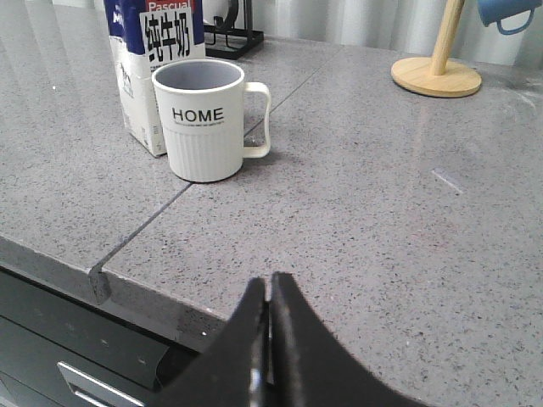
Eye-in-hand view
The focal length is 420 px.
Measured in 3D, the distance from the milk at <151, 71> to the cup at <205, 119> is 83 mm.
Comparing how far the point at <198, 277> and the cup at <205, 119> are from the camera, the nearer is the point at <198, 277>.
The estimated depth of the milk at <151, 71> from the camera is 399 mm.
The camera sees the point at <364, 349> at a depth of 263 mm.
